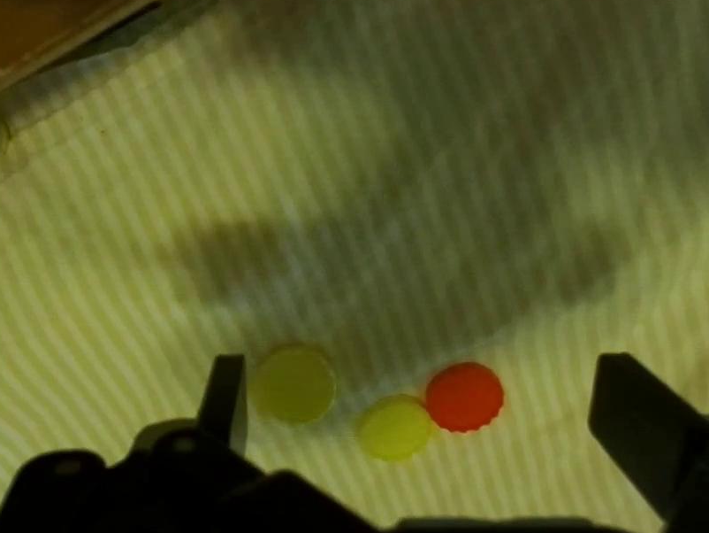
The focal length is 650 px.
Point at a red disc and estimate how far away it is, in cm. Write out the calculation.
Location: (465, 396)
Endpoints: (429, 416), (498, 378)
Apparent span = √((498 - 429)² + (416 - 378)²) = 79 px
True span ≈ 3.2 cm
Depth = focal length · true span / apparent span = 650 · 3.2 / 79 = 26.3 cm
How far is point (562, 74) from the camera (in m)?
0.220
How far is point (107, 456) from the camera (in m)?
0.278
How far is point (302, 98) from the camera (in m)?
0.223
